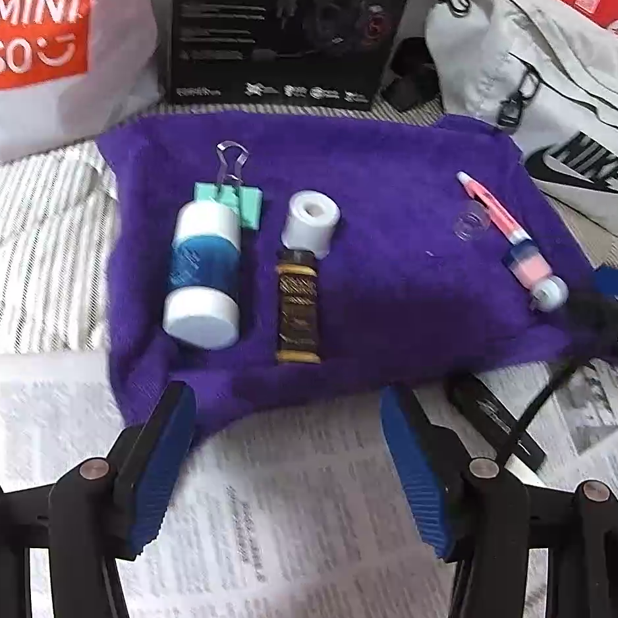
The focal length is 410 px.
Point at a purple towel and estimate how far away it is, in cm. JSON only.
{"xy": [418, 302], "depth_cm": 25.0}
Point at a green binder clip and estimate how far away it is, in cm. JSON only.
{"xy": [227, 190], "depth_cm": 25.2}
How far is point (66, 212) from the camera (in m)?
0.254
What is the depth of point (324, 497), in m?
0.177
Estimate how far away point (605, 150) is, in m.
0.296
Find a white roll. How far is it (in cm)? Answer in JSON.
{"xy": [311, 211], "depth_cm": 24.7}
